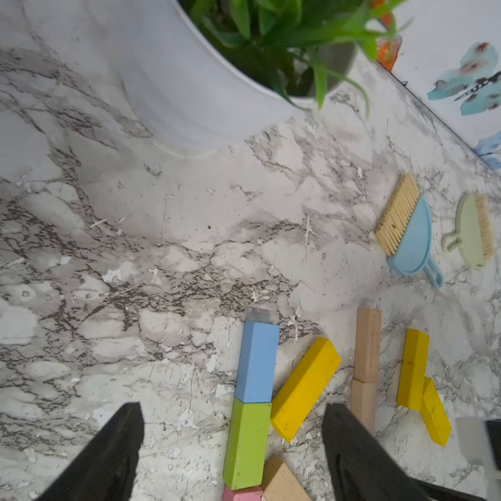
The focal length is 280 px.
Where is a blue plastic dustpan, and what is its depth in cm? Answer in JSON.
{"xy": [409, 259], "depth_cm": 38.2}
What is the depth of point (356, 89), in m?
0.35
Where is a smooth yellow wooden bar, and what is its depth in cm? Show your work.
Pixel: (298, 395)
Opposite edges: (276, 430), (331, 343)
Size in the image = √((331 - 276)² + (430 - 343)²) = 103 px
Actual size ≈ 9.2 cm
Distance from the camera = focal length × actual size / size in the image = 280 × 9.2 / 103 = 25.0 cm
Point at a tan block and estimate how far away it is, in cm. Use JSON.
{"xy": [367, 327], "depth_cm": 31.4}
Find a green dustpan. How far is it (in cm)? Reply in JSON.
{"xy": [467, 239], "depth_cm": 46.9}
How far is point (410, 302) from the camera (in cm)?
38.7
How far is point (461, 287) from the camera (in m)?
0.47
